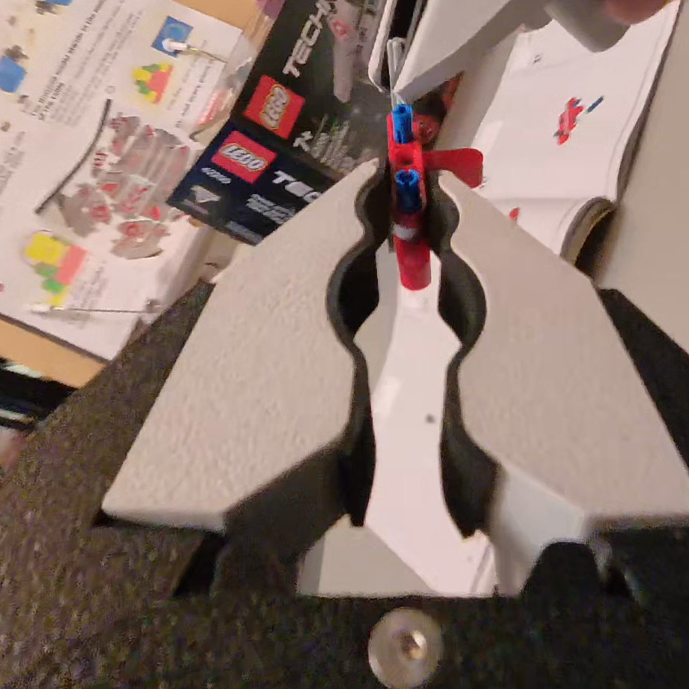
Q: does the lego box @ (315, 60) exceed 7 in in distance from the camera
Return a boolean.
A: true
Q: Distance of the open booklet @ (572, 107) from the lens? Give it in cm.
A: 30.2 cm
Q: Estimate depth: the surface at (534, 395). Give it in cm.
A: 7.8 cm
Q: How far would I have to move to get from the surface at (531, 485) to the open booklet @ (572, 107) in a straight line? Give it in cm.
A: 29.4 cm
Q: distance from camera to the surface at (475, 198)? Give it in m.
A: 0.114 m
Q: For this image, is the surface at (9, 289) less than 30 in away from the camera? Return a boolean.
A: true
